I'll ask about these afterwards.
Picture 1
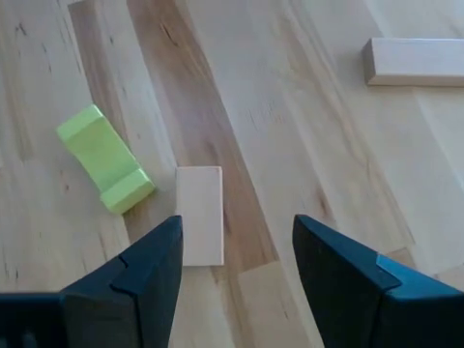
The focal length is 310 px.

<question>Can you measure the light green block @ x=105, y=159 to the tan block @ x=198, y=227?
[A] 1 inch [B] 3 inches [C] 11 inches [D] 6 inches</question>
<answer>[B] 3 inches</answer>
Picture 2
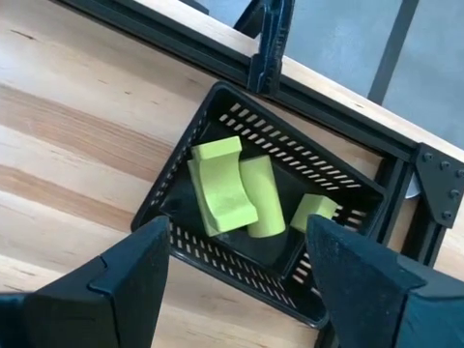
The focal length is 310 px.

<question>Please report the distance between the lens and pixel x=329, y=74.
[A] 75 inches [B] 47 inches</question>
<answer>[B] 47 inches</answer>
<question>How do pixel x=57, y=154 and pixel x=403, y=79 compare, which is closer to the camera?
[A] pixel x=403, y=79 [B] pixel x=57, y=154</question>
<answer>[B] pixel x=57, y=154</answer>
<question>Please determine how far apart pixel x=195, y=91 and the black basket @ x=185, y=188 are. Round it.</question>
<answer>3 inches</answer>
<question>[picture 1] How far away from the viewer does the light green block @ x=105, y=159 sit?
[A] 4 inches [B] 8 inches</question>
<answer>[B] 8 inches</answer>
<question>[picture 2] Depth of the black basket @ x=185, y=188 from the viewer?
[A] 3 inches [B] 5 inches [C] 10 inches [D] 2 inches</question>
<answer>[C] 10 inches</answer>
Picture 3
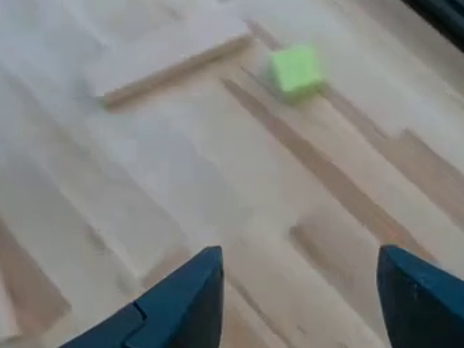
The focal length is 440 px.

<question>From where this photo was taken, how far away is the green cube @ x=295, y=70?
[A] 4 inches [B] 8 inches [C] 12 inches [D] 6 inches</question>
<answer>[C] 12 inches</answer>
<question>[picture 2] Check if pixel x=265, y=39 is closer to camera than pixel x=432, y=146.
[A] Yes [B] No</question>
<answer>[A] Yes</answer>
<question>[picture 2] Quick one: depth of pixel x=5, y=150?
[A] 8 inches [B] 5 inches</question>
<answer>[A] 8 inches</answer>
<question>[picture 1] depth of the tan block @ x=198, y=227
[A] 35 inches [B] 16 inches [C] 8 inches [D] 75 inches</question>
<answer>[C] 8 inches</answer>
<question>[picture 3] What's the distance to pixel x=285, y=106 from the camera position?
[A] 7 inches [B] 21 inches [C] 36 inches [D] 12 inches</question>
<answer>[D] 12 inches</answer>
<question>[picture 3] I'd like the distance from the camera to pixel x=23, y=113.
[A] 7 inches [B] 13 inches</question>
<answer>[B] 13 inches</answer>
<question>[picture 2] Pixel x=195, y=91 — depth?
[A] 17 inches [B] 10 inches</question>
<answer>[B] 10 inches</answer>
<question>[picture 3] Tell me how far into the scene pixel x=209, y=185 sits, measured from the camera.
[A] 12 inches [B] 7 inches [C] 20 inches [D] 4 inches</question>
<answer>[A] 12 inches</answer>
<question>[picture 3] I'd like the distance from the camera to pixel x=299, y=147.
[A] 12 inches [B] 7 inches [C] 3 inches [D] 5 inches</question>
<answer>[A] 12 inches</answer>
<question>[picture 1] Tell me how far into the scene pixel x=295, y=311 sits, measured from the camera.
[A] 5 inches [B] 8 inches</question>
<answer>[B] 8 inches</answer>
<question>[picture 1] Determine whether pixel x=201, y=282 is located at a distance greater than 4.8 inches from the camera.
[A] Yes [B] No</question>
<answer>[A] Yes</answer>
